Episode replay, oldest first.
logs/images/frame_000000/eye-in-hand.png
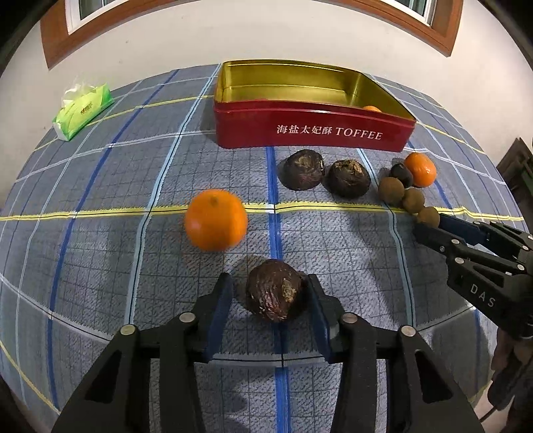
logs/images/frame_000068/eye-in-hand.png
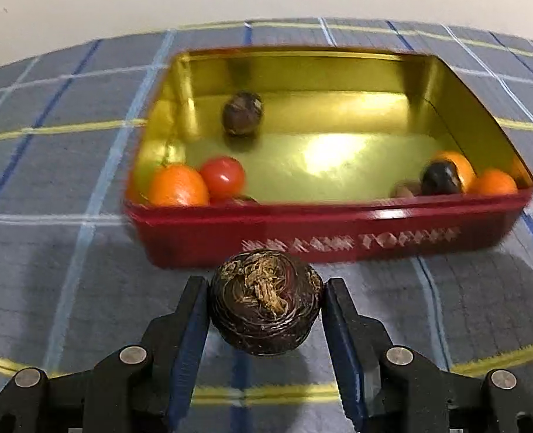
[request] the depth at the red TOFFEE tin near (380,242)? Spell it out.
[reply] Nineteen centimetres.
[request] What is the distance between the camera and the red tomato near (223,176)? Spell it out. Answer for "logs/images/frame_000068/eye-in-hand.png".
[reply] Twenty-one centimetres.
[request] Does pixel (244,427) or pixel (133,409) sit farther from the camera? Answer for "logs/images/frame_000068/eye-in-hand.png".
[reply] Pixel (244,427).
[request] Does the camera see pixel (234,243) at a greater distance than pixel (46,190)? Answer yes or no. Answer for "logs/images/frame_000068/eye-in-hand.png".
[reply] No.
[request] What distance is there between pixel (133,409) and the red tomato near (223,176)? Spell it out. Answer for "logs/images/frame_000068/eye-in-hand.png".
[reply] Sixteen centimetres.
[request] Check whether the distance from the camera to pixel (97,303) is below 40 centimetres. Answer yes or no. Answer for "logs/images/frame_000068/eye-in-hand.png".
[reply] Yes.
